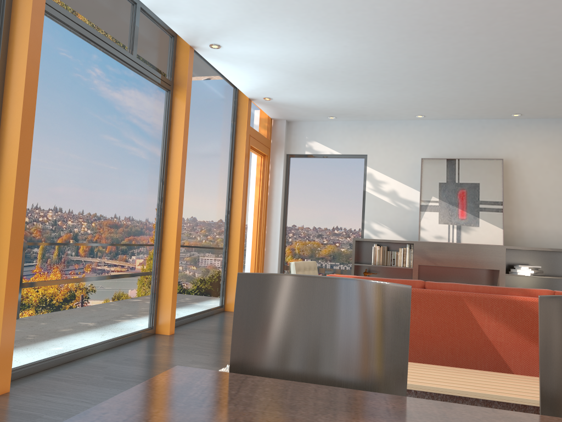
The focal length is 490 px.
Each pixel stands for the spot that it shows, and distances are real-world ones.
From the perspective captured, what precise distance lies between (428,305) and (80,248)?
2.78 m

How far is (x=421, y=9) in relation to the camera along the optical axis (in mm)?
4268

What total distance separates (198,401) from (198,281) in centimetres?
532

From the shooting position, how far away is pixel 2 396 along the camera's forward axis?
3020 mm

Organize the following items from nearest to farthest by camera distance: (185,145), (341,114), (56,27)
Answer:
(56,27), (185,145), (341,114)

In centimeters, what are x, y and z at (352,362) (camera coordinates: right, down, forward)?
(19, 43, 133)

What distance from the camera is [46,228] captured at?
144 inches

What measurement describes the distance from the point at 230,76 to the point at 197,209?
1779 millimetres

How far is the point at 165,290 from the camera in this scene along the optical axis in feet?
17.1

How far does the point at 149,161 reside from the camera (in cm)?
500

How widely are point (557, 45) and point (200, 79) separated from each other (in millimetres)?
3968

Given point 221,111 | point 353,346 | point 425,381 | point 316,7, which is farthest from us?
point 221,111

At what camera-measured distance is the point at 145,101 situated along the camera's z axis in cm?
490

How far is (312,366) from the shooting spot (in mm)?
1369

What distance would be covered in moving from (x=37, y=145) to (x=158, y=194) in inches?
69.6

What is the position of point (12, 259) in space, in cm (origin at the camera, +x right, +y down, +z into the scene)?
(-171, 34, 311)

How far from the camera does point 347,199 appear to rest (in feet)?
27.0

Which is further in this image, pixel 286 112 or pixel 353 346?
pixel 286 112

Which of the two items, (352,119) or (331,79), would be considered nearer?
(331,79)

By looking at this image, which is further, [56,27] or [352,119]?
[352,119]

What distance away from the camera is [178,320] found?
574 centimetres

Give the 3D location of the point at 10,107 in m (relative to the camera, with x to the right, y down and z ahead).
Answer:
(-1.76, -0.65, 3.17)

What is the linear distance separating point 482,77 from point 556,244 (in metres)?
3.08
